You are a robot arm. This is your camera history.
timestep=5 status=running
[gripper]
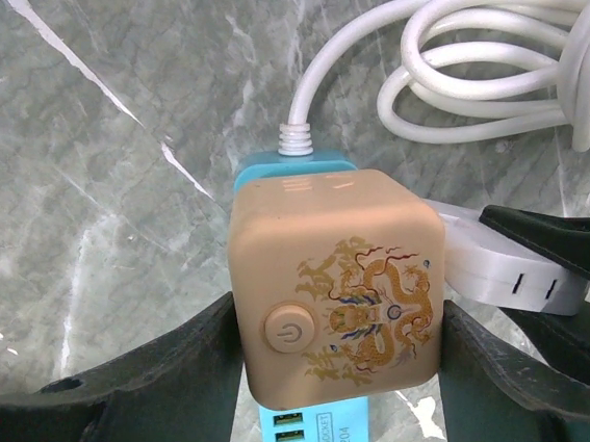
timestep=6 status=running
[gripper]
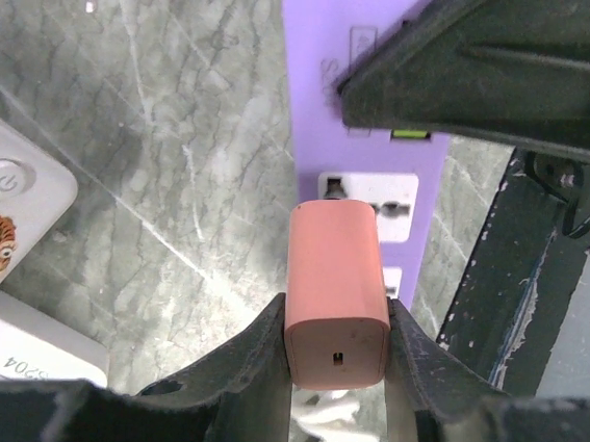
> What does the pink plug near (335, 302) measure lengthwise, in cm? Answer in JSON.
{"answer_cm": 5.4}
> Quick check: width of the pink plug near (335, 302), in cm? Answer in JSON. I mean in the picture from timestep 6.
{"answer_cm": 2.5}
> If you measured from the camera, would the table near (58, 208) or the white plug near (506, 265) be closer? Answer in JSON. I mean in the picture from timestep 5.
{"answer": "white plug"}
